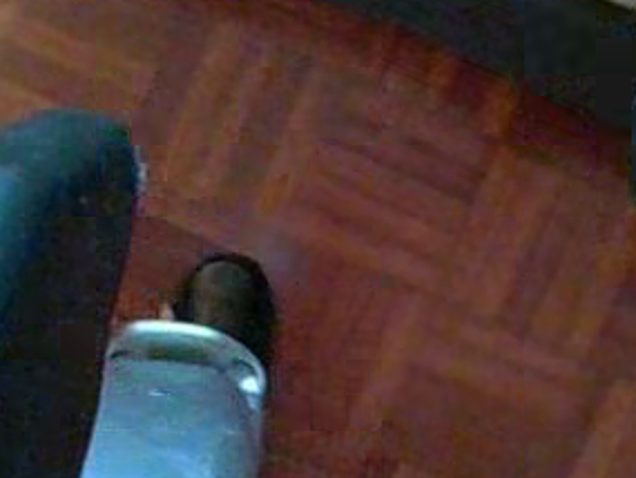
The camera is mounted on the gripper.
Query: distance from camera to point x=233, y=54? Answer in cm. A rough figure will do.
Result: 65 cm
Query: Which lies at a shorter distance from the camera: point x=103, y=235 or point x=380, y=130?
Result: Point x=103, y=235
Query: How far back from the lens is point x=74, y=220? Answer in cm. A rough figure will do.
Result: 8 cm
